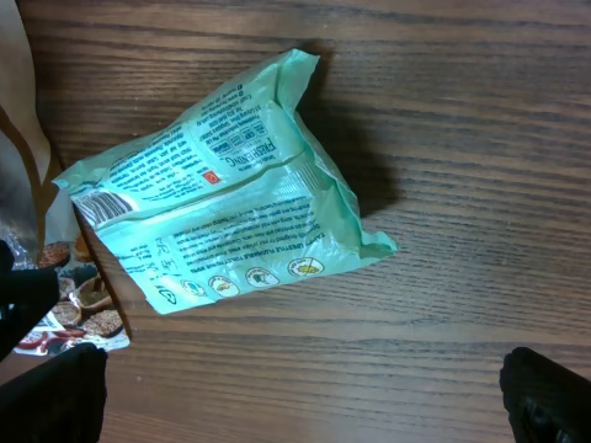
> Which is nearer the left edge of the frame, the pale green packet at (216,202) or the barcode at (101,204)?
The barcode.
> Tap the pale green packet at (216,202) on its left side, camera view. Does the pale green packet at (216,202) end up closer or farther, relative to the barcode?
Farther.
